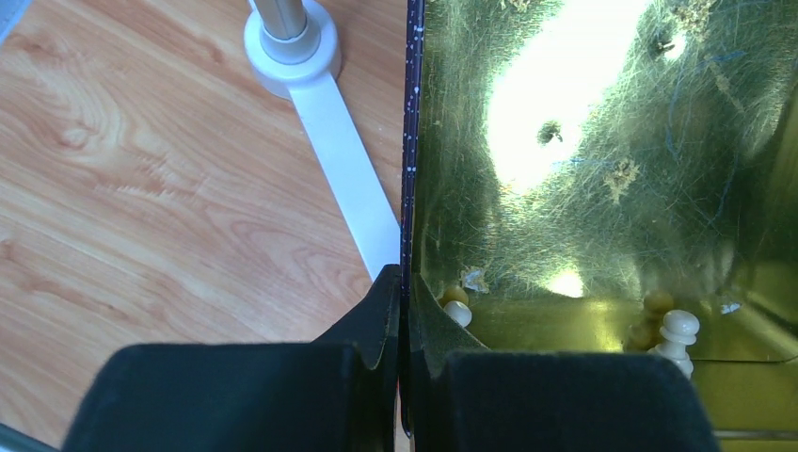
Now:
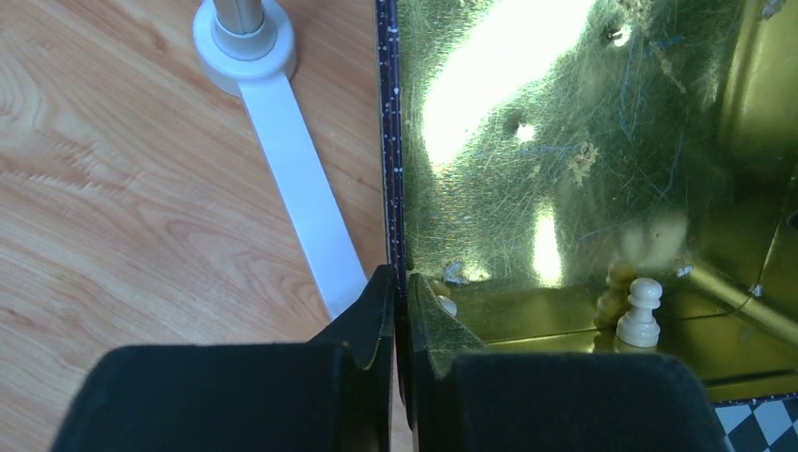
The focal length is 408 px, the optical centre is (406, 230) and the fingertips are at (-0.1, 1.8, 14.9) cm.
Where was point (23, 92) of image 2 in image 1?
[107, 113]
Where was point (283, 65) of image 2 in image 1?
[328, 64]
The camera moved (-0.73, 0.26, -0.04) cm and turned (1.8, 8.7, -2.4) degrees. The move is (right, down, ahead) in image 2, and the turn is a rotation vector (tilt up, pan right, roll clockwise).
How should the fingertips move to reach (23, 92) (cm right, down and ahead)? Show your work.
In image 1: (107, 113)
Lens distortion: small
With the camera's turn undone = (107, 113) rotated by (-1.8, -8.7, 2.4) degrees = (9, 96)
Parallax in x = 9 − 23 = -14 px
Pixels from centre = 9 − 406 = -397 px
Depth = (focal length × move right − pixels from centre × move ahead) / parallax = (408 × (-0.73) − (-397) × (-0.04)) / (-14) = (-297.84 − 15.88) / (-14) = -313.72 / (-14) = 22.4 cm
Right of the camera ≈ -21.4 cm
Down from the camera ≈ -7.6 cm
From the fingertips = (right, down, depth) − fingertips = (-21.4, -7.6, 22.4) − (-0.1, 1.8, 14.9) = (-21.3, -9.4, 7.5) cm
Between the fingers? no
